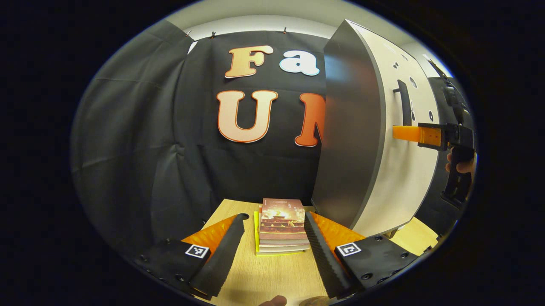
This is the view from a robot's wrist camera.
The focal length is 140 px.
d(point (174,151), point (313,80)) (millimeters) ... 908
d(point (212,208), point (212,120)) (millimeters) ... 669
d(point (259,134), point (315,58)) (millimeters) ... 665
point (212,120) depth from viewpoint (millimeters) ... 688
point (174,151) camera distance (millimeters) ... 622
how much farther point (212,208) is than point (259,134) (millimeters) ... 145
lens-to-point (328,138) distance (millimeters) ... 483
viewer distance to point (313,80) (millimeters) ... 650
